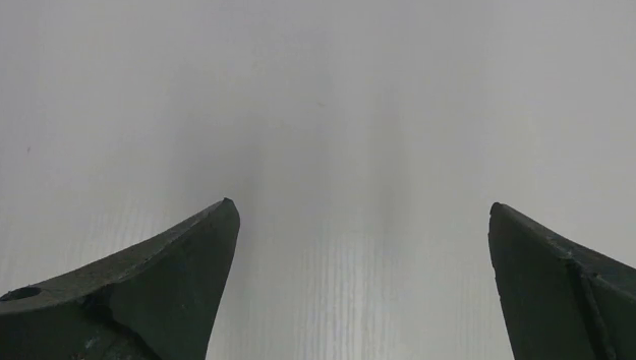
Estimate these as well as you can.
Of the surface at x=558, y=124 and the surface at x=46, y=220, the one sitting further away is the surface at x=558, y=124.
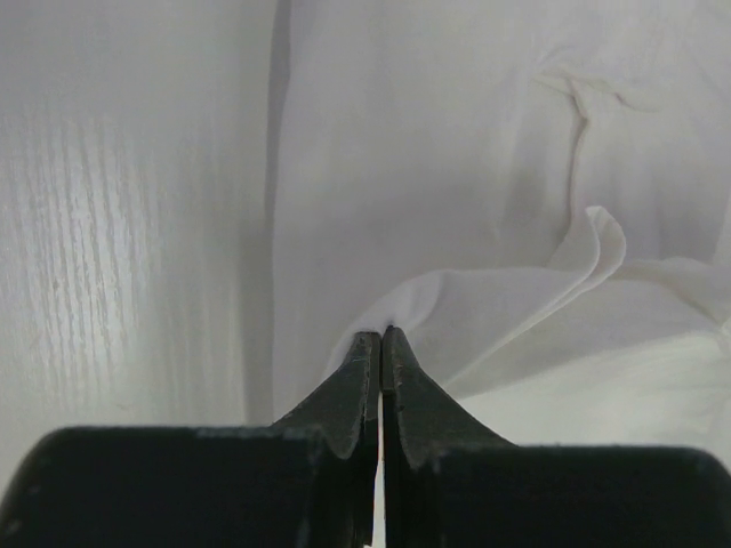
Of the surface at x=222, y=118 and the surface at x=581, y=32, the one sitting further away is the surface at x=581, y=32.
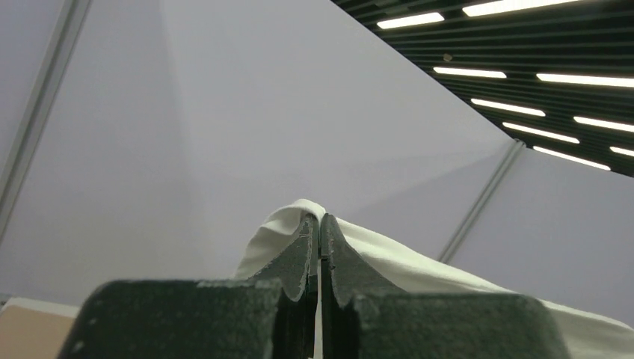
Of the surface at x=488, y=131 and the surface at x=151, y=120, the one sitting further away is the surface at x=488, y=131.
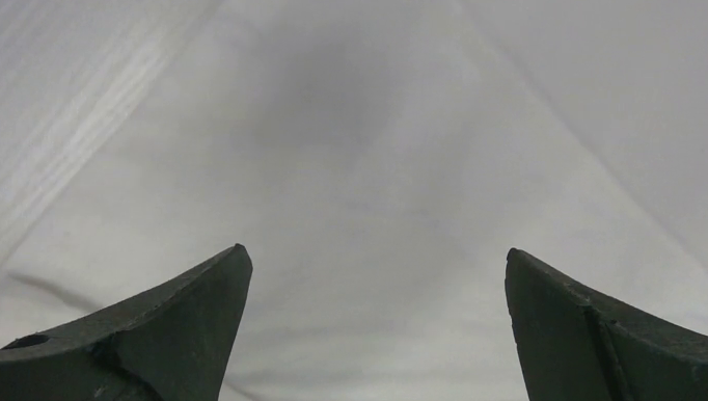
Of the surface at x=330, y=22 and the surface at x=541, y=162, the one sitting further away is the surface at x=541, y=162.
